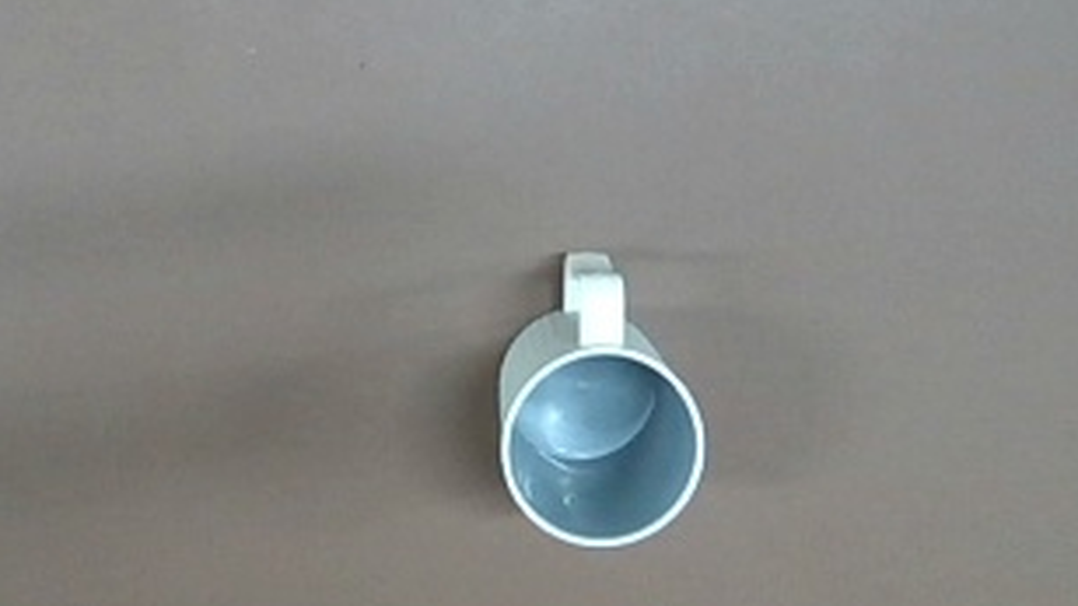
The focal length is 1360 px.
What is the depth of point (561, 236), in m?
0.626
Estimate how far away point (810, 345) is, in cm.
63.2
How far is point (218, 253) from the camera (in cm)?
62.8
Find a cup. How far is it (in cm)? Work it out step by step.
Position in the image: (596, 422)
Endpoints: (531, 327), (654, 531)
Size in pixels = √((654 − 531)² + (531 − 327)²) = 238 px
True size ≈ 10.5 cm
Depth = focal length × true size / size in pixels = 1360 × 10.5 / 238 = 60.0 cm
